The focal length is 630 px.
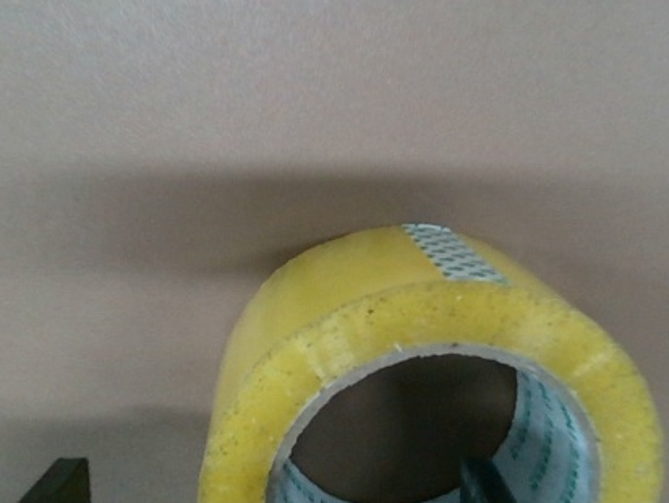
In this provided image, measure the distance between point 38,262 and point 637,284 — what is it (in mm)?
174

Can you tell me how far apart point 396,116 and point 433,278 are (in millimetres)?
58

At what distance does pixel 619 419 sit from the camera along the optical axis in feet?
0.46

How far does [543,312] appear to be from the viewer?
0.13 metres

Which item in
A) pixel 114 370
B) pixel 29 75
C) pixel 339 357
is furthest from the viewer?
pixel 114 370

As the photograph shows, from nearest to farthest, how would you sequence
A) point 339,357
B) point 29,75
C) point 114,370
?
point 339,357
point 29,75
point 114,370

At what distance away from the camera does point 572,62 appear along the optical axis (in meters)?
0.17

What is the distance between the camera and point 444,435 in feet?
0.64

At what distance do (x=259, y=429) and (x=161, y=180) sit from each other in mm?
73

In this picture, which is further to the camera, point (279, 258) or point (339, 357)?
point (279, 258)

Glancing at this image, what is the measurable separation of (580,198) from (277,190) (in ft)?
0.29

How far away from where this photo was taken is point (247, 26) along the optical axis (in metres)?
0.16

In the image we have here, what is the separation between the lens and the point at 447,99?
0.17 m

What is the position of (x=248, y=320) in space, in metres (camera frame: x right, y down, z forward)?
(-0.022, 0.018, 0.164)

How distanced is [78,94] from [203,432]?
0.10 metres

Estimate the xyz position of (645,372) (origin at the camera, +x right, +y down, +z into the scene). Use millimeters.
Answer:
(97, 38, 200)

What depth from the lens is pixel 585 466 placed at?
5.95 inches

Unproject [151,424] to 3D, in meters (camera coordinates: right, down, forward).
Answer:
(-0.054, 0.051, 0.185)

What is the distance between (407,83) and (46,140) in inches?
3.80

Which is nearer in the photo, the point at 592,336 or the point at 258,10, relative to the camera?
the point at 592,336

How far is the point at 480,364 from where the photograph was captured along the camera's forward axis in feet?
0.63

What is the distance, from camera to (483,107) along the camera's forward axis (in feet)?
0.56

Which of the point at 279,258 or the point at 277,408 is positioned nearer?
the point at 277,408
